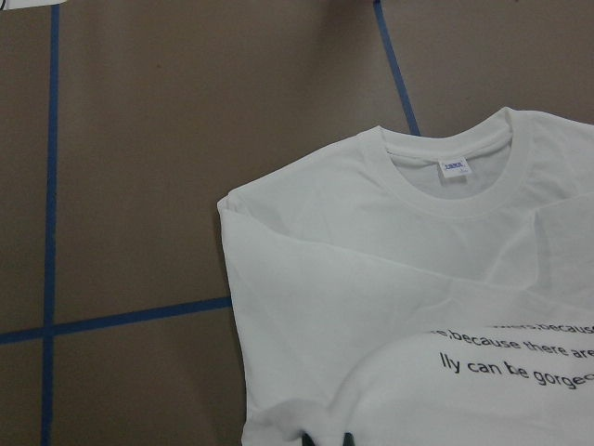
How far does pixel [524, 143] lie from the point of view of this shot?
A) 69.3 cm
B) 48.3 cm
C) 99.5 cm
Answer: B
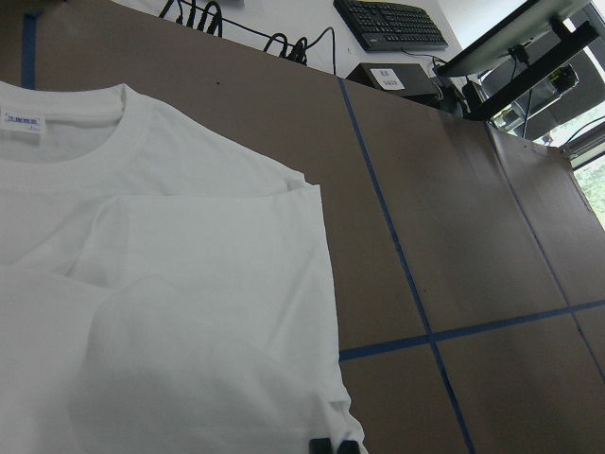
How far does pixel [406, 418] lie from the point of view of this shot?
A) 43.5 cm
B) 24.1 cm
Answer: A
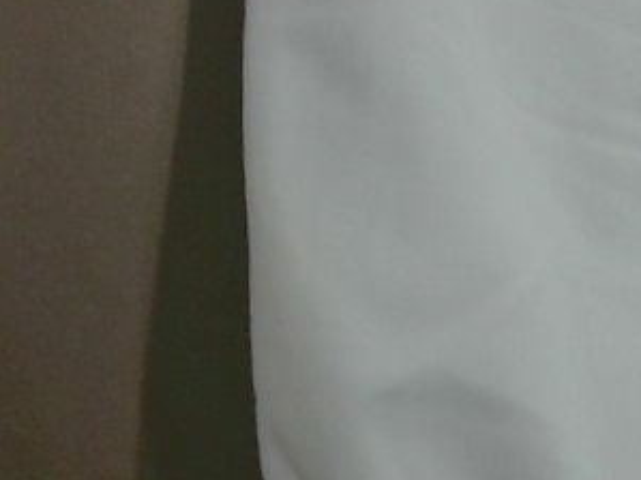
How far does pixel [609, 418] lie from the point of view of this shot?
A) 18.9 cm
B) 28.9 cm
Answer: A
